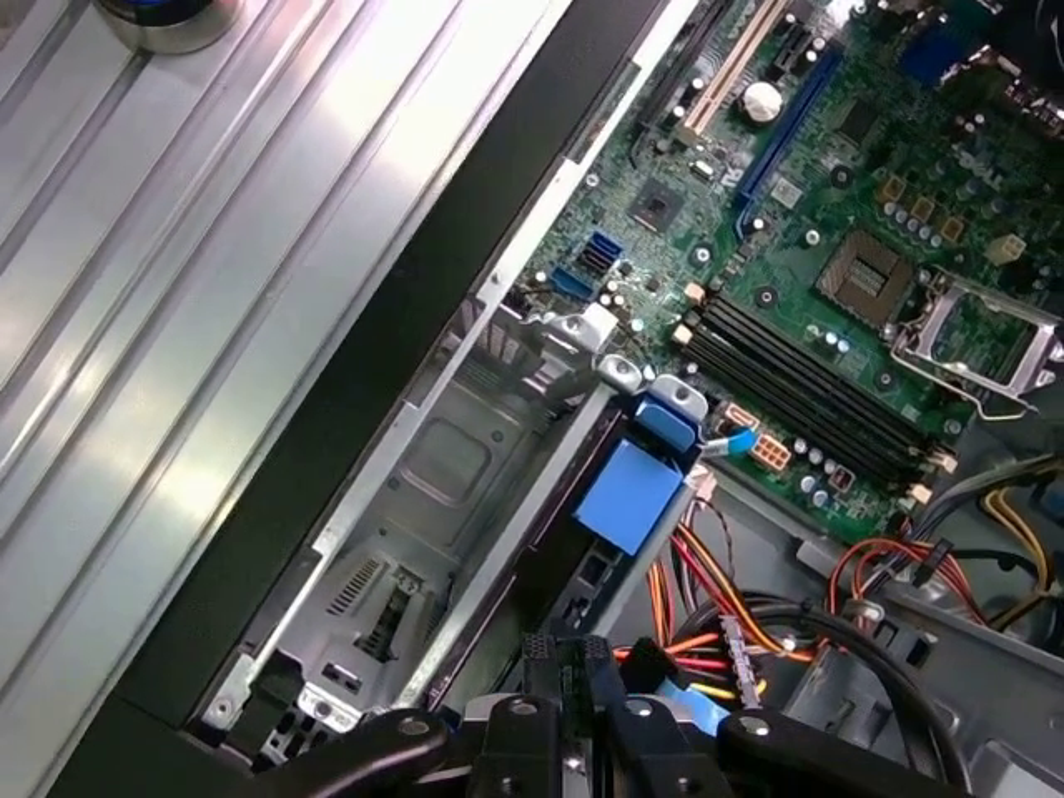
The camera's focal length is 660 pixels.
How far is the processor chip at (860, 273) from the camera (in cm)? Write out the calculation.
Actual size ~ 4.2 cm
Edge pixels: (834, 256), (900, 300)
Size in the image = sqrt((900 - 834)**2 + (300 - 256)**2) = 79 px
Depth = focal length * actual size / size in the image = 660 * 4.2 / 79 = 35.1 cm
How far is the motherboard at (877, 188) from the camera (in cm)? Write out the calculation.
Actual size ~ 23.7 cm
Edge pixels: (711, 425), (988, 33)
Size in the image = sqrt((988 - 711)**2 + (425 - 33)**2) = 480 px
Depth = focal length * actual size / size in the image = 660 * 23.7 / 480 = 32.6 cm
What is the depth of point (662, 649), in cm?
16.5
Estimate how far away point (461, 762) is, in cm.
10.3
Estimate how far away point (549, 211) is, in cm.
17.6
